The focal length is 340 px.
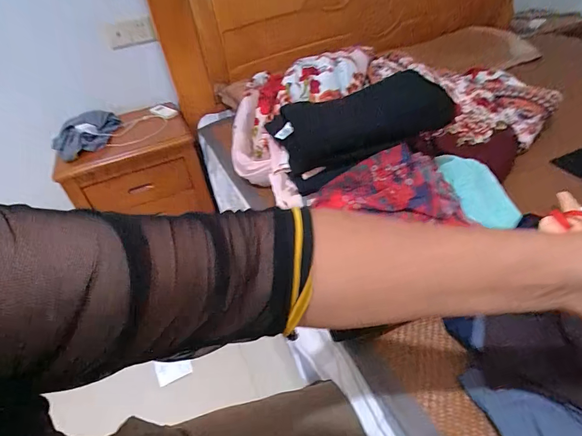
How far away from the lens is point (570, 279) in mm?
212

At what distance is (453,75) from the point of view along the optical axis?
106.4 cm

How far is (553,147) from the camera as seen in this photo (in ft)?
3.014

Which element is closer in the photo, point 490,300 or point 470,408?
point 490,300

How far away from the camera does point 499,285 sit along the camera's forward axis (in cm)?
22.5

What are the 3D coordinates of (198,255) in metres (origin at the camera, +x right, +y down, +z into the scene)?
(-0.059, 0.024, 0.218)

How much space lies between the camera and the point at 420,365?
1.827 ft

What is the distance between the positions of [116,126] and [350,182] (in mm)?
1259

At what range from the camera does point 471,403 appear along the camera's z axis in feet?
1.617

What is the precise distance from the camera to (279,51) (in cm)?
141.5

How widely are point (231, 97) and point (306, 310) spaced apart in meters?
1.243

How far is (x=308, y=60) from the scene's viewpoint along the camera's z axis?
1002 mm

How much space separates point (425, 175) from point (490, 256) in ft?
1.349

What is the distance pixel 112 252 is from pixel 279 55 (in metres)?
1.461

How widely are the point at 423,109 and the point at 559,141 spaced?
0.474 meters

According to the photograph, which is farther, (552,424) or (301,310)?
(552,424)

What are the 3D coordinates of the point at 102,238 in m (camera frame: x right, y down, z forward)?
(-0.103, 0.011, 0.187)

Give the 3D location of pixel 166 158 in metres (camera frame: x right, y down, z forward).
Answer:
(-0.505, -0.241, 1.382)

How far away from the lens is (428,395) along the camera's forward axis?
51.4cm

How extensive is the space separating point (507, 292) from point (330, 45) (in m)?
1.744

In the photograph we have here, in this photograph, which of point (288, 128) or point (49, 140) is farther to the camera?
point (49, 140)

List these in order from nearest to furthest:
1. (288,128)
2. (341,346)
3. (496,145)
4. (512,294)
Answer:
(512,294)
(341,346)
(288,128)
(496,145)

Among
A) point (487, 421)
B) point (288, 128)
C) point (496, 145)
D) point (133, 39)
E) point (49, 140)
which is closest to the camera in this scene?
point (487, 421)
